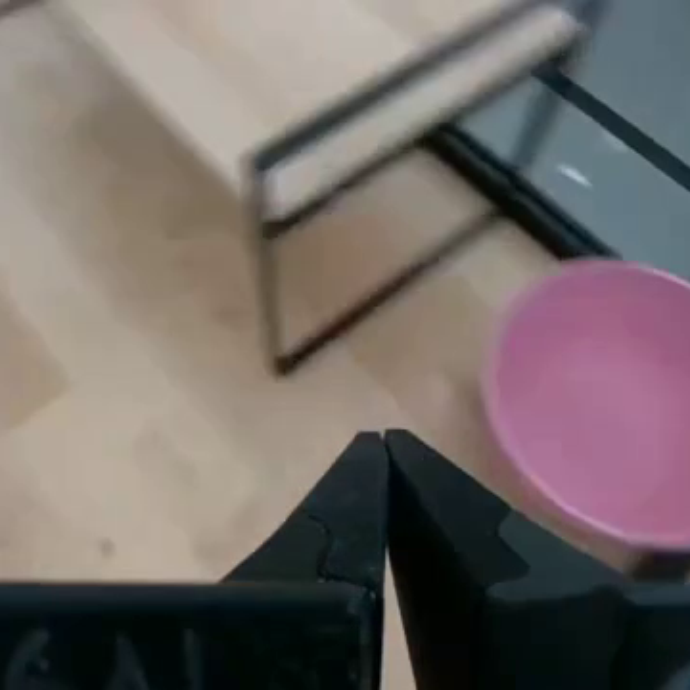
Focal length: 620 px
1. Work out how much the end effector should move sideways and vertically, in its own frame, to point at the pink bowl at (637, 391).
You'd move 17.9 centimeters to the right and 9.7 centimeters down.
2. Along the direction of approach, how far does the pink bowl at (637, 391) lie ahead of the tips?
Close to 23.9 centimeters.
